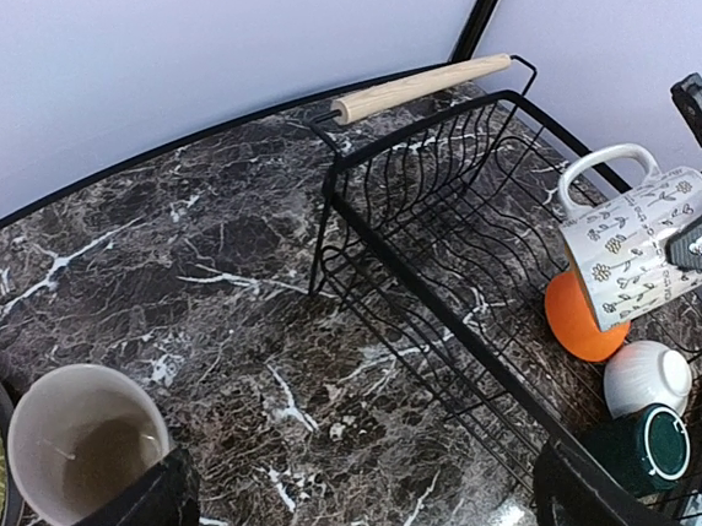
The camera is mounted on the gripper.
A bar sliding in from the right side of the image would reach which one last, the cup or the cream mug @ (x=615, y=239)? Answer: the cup
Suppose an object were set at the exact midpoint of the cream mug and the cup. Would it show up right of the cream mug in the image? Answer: no
